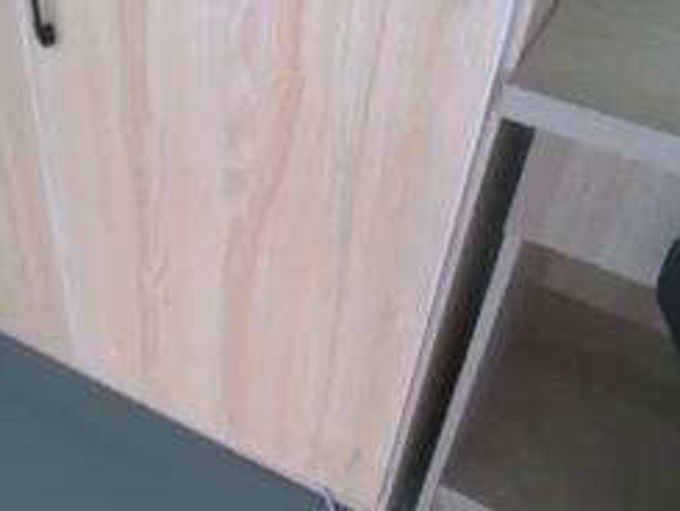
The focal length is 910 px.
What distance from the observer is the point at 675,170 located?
2.006ft

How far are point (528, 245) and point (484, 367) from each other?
173 millimetres

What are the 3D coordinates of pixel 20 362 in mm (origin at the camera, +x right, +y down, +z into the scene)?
(-420, 142, 1141)

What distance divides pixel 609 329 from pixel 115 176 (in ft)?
2.097

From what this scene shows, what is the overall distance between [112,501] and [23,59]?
526mm

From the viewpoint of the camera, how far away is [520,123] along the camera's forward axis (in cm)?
69.9

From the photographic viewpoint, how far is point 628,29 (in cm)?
68.2

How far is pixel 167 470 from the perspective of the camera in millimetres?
1062

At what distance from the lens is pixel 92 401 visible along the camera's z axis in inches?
43.88

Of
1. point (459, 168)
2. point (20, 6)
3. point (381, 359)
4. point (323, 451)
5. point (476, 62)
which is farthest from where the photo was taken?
point (323, 451)

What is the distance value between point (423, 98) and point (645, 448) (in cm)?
57.6

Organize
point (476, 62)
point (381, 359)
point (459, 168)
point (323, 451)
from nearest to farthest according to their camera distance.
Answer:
point (476, 62), point (459, 168), point (381, 359), point (323, 451)

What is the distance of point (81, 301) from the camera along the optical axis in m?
0.970

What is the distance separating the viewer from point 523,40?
24.44 inches

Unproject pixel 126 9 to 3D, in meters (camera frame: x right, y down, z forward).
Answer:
(-0.168, -0.191, 0.703)

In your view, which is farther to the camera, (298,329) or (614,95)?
(298,329)

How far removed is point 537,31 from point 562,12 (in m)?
0.048

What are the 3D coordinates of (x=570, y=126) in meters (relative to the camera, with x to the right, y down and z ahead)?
(0.147, -0.082, 0.621)

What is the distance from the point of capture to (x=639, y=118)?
61.3 cm

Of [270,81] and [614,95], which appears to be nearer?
[614,95]

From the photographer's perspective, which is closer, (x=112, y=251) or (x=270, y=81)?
(x=270, y=81)

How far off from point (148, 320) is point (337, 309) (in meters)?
0.237

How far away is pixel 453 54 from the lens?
0.622m
